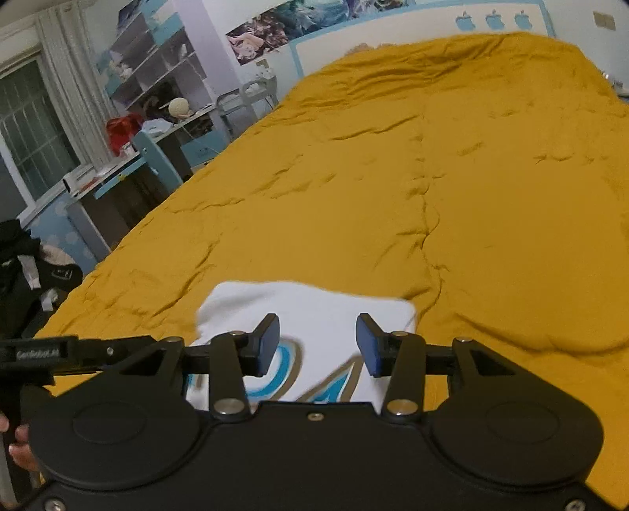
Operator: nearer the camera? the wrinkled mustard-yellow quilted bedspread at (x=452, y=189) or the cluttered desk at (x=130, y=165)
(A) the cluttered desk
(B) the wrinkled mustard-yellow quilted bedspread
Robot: B
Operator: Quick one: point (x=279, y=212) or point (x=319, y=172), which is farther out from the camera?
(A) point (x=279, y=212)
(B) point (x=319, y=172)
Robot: B
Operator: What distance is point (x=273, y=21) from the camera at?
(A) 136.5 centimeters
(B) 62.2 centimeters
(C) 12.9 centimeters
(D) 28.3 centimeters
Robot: A
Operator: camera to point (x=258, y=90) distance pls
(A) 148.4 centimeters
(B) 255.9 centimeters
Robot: A
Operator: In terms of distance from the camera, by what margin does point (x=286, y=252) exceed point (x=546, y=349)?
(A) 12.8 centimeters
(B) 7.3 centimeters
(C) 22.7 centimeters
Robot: C
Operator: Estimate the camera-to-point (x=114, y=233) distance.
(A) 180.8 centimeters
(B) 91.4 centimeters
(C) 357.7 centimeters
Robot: A
